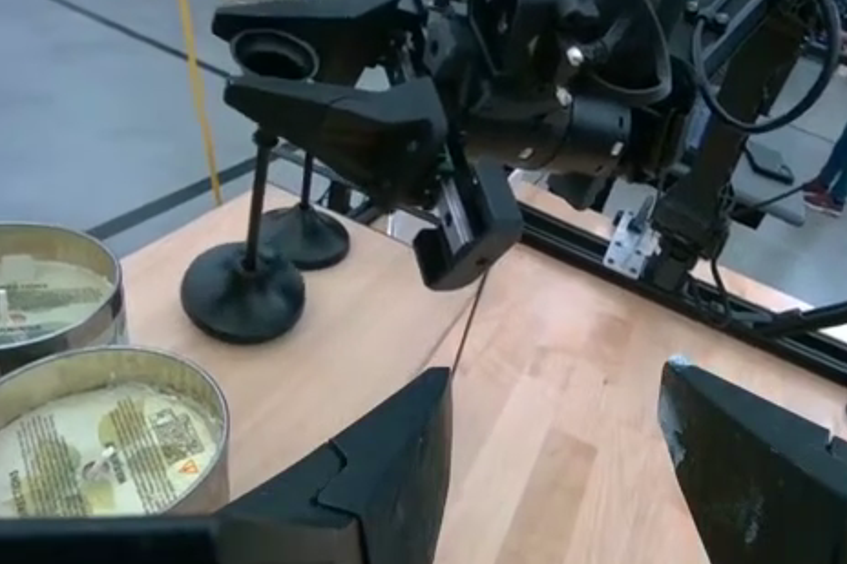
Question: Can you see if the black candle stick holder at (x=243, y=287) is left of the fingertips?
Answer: yes

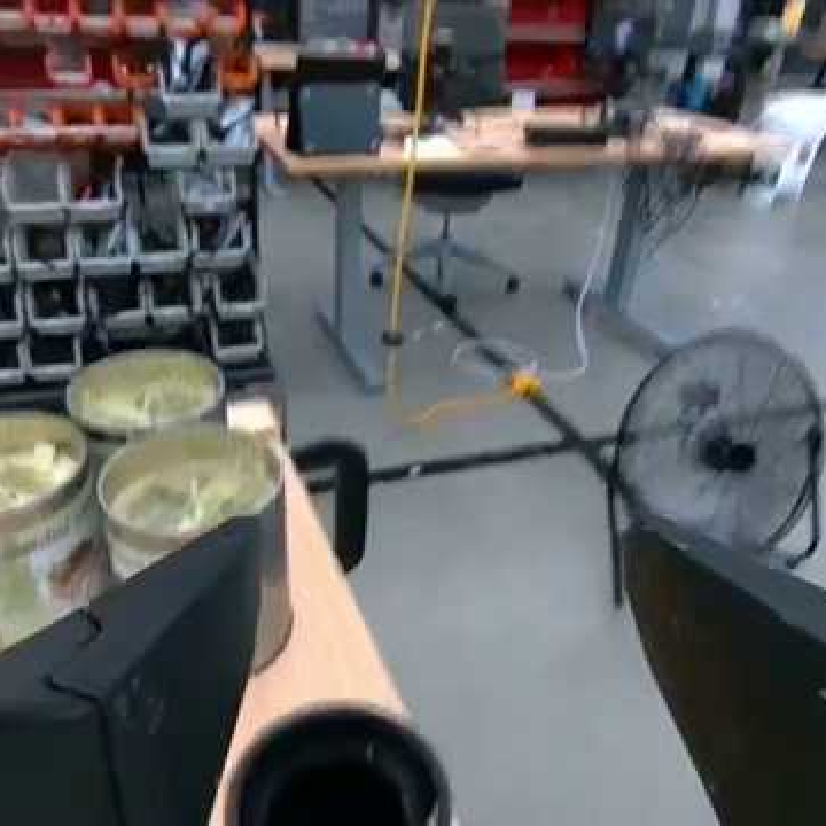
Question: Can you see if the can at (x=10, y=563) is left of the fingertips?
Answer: yes

